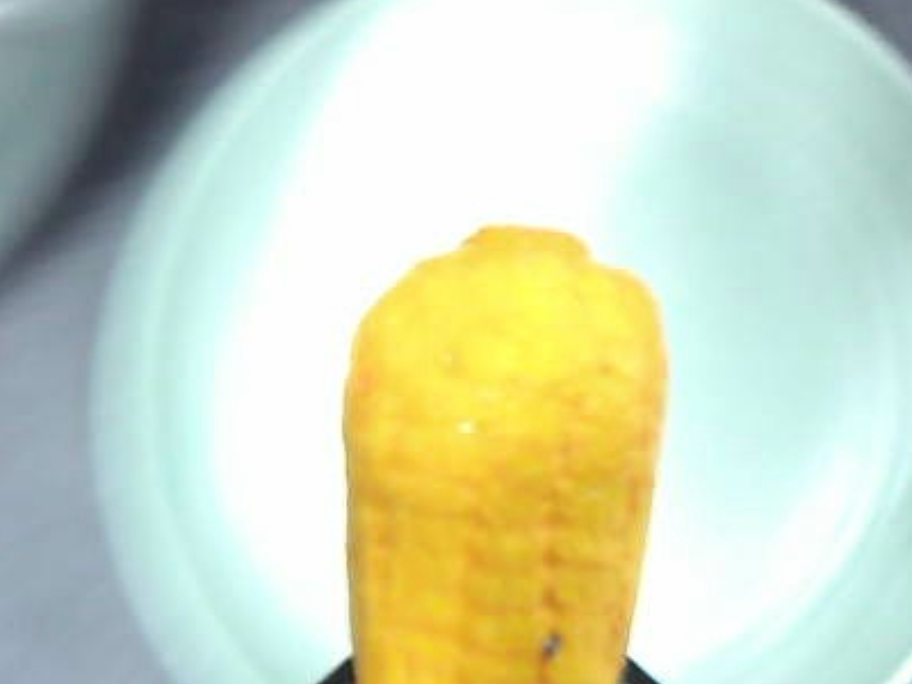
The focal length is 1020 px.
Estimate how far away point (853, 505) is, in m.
0.260
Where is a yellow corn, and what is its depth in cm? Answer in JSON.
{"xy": [507, 379], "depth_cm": 9.7}
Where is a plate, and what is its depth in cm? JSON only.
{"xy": [664, 101], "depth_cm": 24.0}
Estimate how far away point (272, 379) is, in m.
0.250
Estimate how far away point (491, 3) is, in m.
0.224
